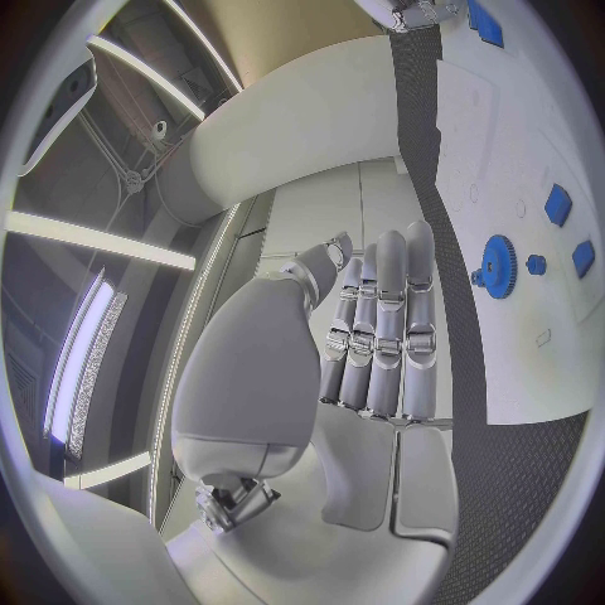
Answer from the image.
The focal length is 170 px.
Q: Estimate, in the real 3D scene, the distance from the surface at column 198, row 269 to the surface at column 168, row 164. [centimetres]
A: 100.2 cm.
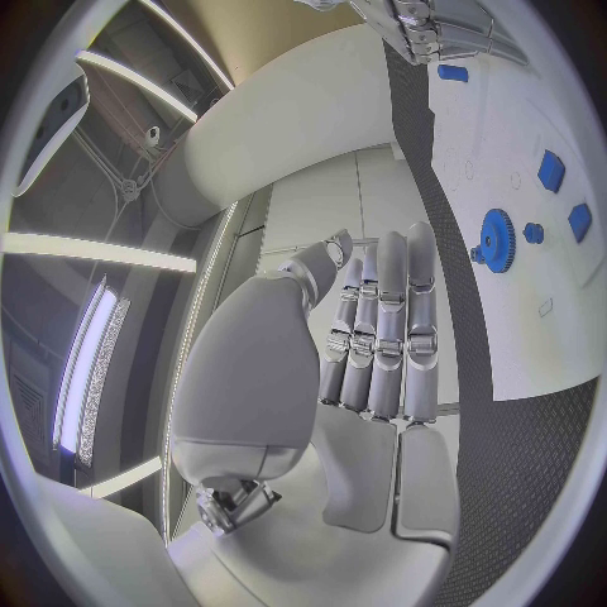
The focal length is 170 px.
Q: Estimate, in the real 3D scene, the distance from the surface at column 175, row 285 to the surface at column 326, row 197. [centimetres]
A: 169.3 cm.
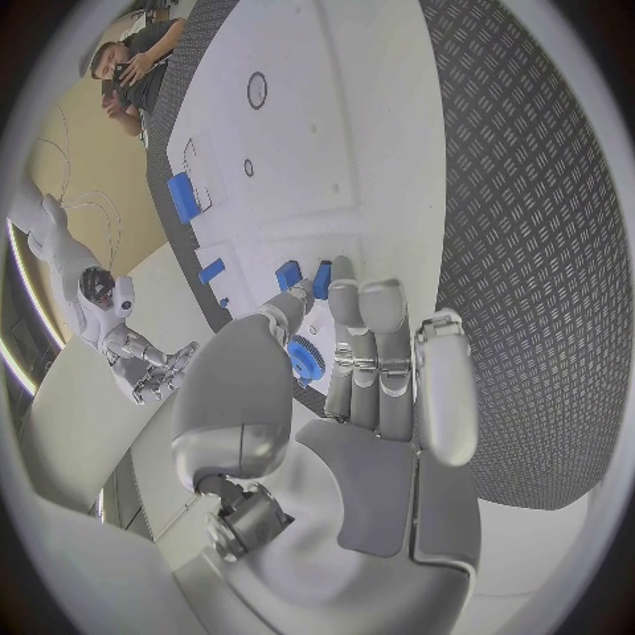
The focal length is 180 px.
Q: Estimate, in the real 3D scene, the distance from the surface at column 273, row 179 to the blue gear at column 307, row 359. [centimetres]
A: 15.9 cm.
